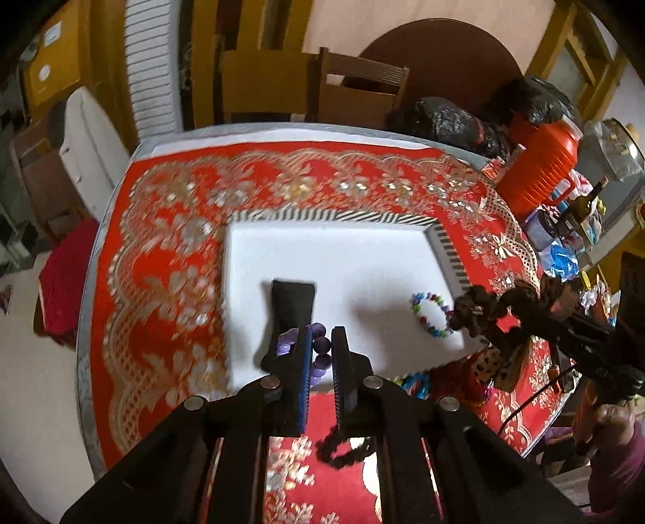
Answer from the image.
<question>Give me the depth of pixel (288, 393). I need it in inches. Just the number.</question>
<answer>3.0</answer>
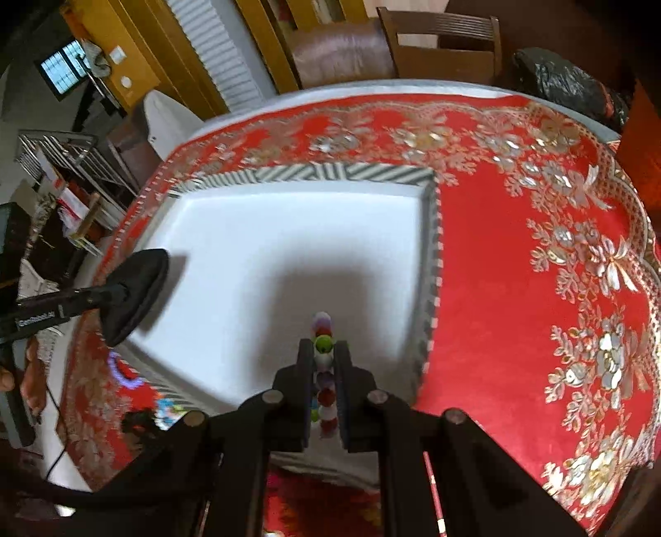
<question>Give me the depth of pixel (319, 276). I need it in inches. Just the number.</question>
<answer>7.9</answer>
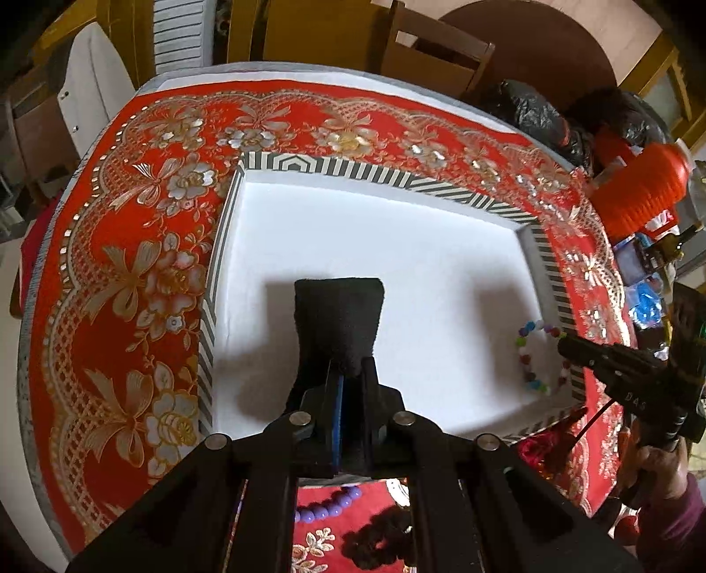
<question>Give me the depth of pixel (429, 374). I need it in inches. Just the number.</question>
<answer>7.5</answer>
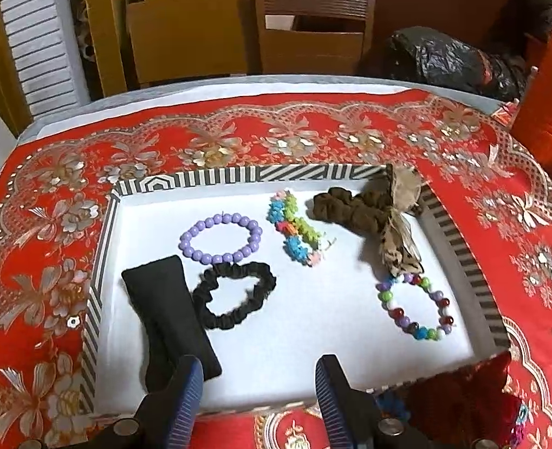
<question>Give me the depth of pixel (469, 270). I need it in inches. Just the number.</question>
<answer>10.8</answer>
